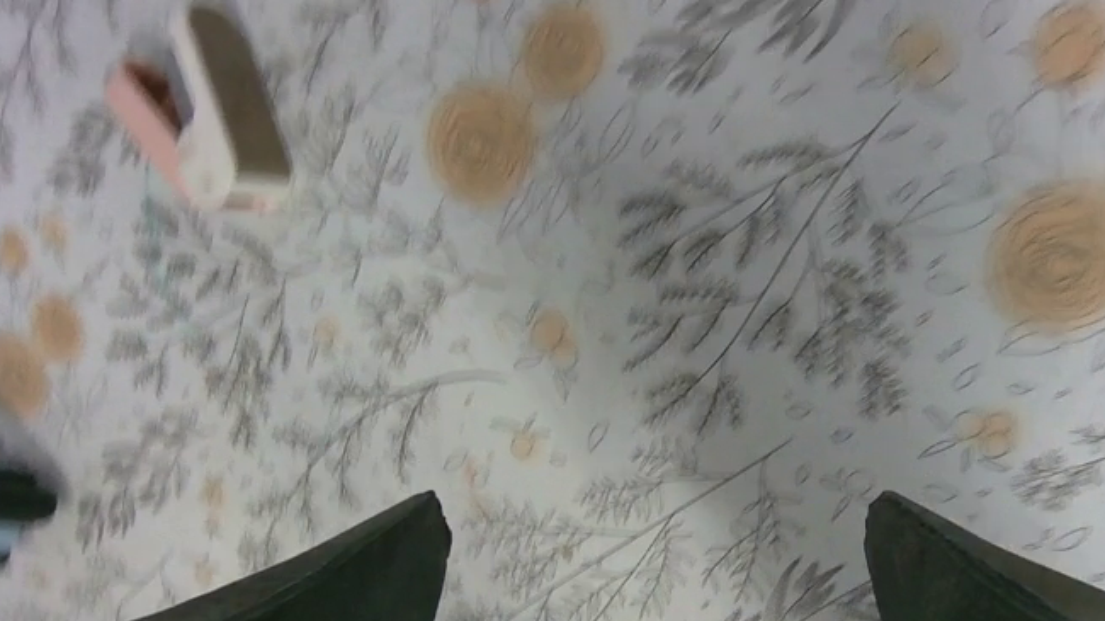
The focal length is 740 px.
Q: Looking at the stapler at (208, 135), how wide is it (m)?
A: Around 0.047 m.
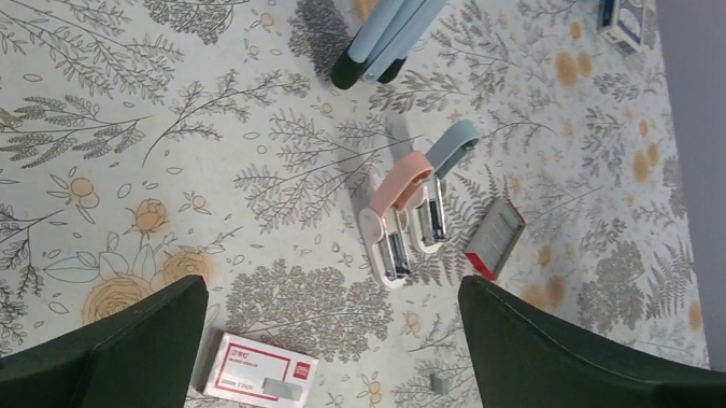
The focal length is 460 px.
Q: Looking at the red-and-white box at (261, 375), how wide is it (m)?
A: Around 0.036 m.
